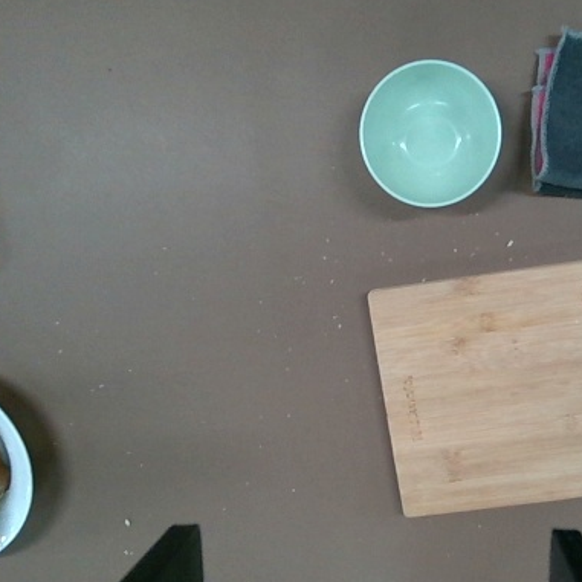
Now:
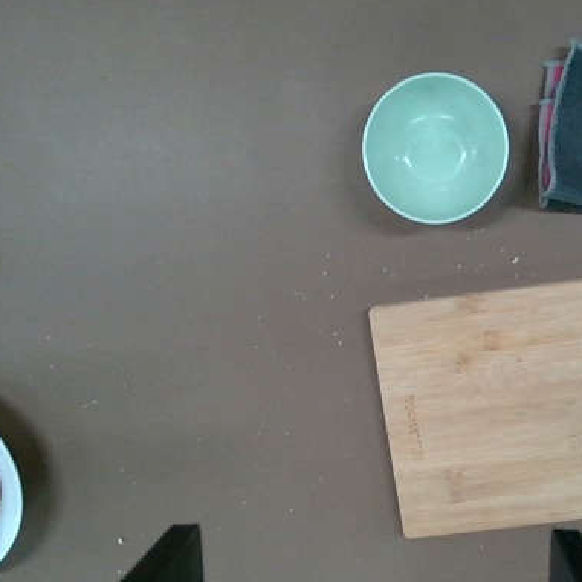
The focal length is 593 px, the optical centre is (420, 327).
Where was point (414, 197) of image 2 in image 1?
[411, 182]
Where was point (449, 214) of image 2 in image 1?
[445, 198]
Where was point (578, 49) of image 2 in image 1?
[568, 37]
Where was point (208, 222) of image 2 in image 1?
[211, 209]
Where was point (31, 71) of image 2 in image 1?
[38, 63]
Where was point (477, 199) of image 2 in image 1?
[471, 183]
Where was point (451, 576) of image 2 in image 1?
[450, 555]
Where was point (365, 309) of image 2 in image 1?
[364, 292]
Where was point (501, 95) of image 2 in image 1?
[495, 82]
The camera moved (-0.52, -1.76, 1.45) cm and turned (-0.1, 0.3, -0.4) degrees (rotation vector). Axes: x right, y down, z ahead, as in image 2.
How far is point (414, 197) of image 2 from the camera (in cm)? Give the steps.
In image 1: (411, 182)
Lens distortion: small
Without the rotation = (411, 182) rotated by (0.1, -0.3, 0.4) degrees = (409, 181)
Parallax in y = 181 - 197 = -16 px
Pixels from centre = 181 - 327 = -146 px
Depth = (focal length * move down - pixels from centre * move ahead) / parallax = (593 * (-1.76) - (-146) * 1.45) / (-16) = (-1043.68 - (-211.7)) / (-16) = -831.98 / (-16) = 52.0 cm
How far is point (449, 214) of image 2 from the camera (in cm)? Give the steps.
In image 1: (445, 198)
Lens distortion: small
Without the rotation = (445, 198) rotated by (0.1, -0.3, 0.4) degrees = (443, 197)
Parallax in y = 197 - 214 = -17 px
Pixels from centre = 197 - 327 = -130 px
Depth = (focal length * move down - pixels from centre * move ahead) / parallax = (593 * (-1.76) - (-130) * 1.45) / (-17) = (-1043.68 - (-188.5)) / (-17) = -855.18 / (-17) = 50.3 cm
